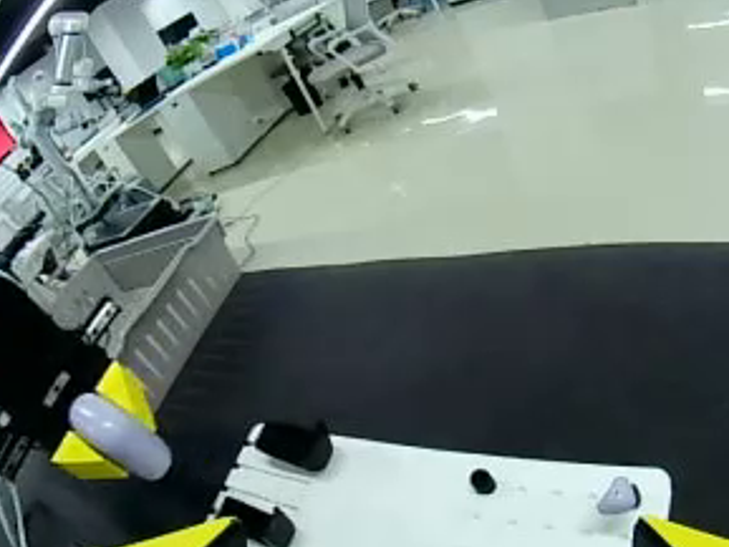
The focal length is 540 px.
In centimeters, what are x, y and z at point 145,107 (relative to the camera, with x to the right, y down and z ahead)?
(-179.0, -135.9, 390.8)

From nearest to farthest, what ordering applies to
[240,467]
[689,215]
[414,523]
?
[414,523]
[240,467]
[689,215]

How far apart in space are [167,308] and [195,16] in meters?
6.440

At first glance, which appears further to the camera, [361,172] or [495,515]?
[361,172]

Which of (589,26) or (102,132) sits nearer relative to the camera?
(589,26)

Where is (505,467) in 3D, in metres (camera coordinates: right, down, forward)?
(0.076, 0.106, 0.271)

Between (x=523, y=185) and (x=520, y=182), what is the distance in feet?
0.072

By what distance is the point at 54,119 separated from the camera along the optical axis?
2415 mm

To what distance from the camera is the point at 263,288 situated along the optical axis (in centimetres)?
56.7

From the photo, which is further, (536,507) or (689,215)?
(689,215)

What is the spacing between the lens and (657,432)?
0.802ft

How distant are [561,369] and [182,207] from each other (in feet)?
10.791

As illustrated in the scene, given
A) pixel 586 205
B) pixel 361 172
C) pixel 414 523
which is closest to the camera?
pixel 414 523

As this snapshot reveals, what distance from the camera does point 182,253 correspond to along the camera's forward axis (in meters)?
0.540

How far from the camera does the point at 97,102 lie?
3117mm

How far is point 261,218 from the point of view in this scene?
2.854 meters

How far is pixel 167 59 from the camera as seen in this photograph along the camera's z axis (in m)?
3.922

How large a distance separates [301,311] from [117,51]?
6685mm

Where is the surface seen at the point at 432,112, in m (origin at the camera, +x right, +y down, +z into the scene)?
(0.352, -0.905, 2.870)

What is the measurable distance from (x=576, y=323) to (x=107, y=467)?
0.293 m

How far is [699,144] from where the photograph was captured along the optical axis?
160.5 cm

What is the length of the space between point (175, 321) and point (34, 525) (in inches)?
11.53

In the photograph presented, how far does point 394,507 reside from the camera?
286mm
